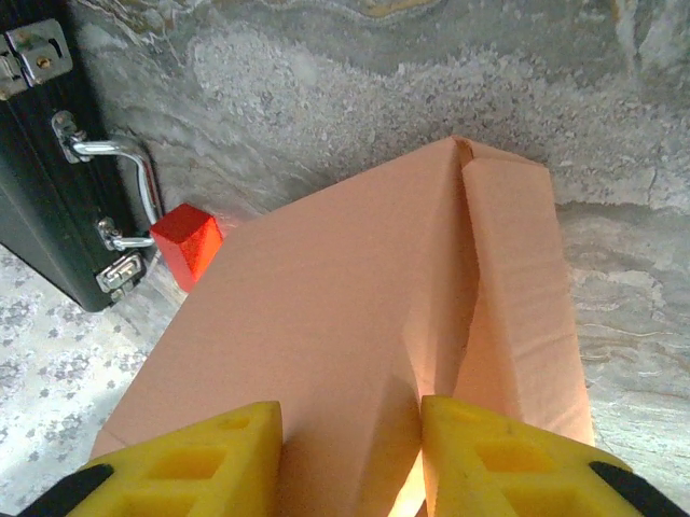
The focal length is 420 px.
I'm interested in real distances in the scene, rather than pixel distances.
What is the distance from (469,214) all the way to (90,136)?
0.23 metres

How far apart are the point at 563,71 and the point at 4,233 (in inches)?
15.78

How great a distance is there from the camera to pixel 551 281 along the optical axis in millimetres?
119

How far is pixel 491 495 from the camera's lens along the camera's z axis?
56 mm

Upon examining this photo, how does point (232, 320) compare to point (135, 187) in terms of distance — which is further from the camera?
point (135, 187)

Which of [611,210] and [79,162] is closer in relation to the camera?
[611,210]

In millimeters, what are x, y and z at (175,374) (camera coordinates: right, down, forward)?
(-67, 45, 165)

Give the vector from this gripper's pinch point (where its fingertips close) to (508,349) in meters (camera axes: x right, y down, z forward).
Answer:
(0.039, -0.013, 0.010)

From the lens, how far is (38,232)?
0.27 metres

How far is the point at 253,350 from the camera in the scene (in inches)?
5.20

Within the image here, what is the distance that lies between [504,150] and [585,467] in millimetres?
98

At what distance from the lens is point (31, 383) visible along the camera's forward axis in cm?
60.8

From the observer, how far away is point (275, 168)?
202mm

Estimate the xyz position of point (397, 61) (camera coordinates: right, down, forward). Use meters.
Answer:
(0.016, -0.062, 0.133)

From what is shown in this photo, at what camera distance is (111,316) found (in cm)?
68.6

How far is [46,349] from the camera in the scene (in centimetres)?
62.7

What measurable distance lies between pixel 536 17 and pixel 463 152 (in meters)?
0.04

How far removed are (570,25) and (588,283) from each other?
87 mm

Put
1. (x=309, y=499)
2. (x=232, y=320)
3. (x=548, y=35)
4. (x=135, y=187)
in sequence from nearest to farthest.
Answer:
(x=309, y=499)
(x=548, y=35)
(x=232, y=320)
(x=135, y=187)

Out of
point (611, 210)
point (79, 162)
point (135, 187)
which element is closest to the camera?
point (611, 210)

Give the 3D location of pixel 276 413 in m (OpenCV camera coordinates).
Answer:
(-0.014, 0.031, 0.085)

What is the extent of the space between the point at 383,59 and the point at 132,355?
2.310 feet

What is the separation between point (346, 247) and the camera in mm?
129

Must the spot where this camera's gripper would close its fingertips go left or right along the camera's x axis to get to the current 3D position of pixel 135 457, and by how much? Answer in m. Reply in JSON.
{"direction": "left", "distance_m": 0.035}

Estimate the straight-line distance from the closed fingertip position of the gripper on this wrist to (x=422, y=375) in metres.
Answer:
0.02

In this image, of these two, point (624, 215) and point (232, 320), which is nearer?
point (624, 215)

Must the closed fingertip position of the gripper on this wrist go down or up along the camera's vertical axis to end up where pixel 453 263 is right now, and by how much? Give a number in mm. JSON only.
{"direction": "up", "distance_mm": 34}
